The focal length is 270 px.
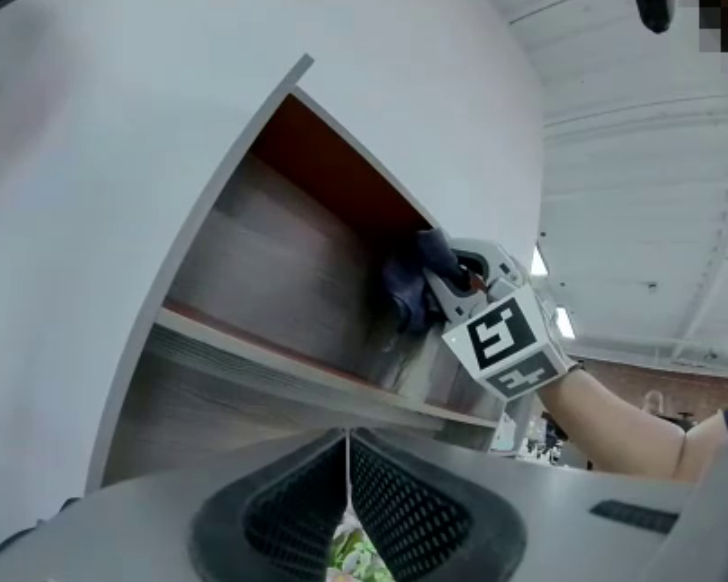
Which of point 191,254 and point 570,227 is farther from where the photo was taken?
point 570,227

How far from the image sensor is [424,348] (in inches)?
14.14

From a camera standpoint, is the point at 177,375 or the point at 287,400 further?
the point at 287,400

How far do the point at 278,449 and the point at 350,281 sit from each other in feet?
1.111

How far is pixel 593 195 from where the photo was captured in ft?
5.870

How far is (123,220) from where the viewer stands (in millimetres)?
224

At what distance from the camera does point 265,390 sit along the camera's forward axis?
32.6 centimetres

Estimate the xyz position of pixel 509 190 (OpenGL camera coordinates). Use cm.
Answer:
(45.5, 31.5, -77.3)

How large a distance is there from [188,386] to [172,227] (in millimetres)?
183

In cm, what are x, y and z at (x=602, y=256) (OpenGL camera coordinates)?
(246.9, 35.7, -231.3)

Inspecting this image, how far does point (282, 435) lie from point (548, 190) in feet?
8.396

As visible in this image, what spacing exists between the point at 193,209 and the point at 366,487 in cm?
19.3

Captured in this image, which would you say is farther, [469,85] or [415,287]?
[469,85]

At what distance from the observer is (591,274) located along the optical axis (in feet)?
8.619

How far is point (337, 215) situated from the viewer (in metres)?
0.389

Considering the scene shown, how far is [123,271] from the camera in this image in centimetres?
22.8

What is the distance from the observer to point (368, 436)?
96mm

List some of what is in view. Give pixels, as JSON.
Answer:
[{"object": "flowers", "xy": [355, 566]}]
